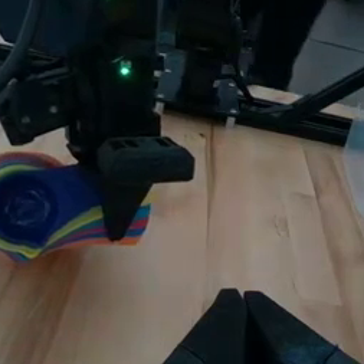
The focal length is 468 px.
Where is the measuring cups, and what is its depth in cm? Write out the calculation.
Location: (55, 215)
Opposite edges: (28, 260), (79, 167)
Span in pixels = √((79 − 28)² + (260 − 167)²) = 106 px
Physical span ≈ 8.4 cm
Depth = focal length × physical span ÷ span in pixels = 468 × 8.4 ÷ 106 = 37.1 cm
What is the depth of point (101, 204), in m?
0.362
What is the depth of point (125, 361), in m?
0.346
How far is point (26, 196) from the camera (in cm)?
34.7
